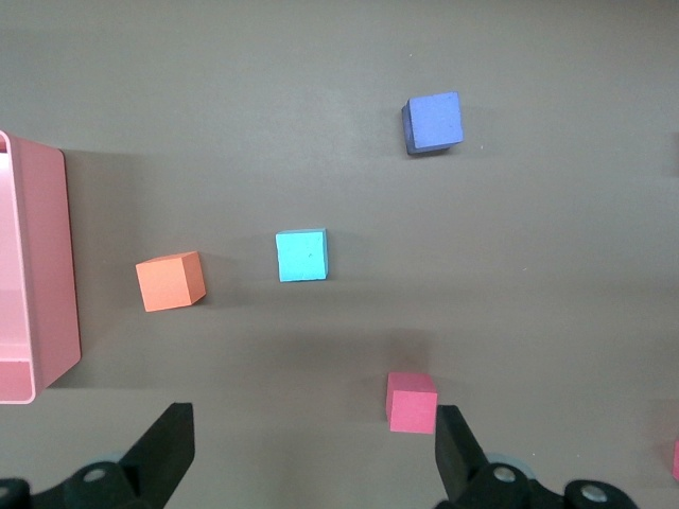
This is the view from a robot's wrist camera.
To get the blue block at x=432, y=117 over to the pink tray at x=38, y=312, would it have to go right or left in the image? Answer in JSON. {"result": "left"}
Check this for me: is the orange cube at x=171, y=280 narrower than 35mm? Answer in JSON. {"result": false}
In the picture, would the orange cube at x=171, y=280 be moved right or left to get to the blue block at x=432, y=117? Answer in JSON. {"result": "right"}
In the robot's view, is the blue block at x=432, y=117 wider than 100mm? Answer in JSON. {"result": false}
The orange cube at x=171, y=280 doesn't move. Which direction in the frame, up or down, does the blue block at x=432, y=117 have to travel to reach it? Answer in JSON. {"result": "down"}
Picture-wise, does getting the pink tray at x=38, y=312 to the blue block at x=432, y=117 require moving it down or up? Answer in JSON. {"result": "up"}
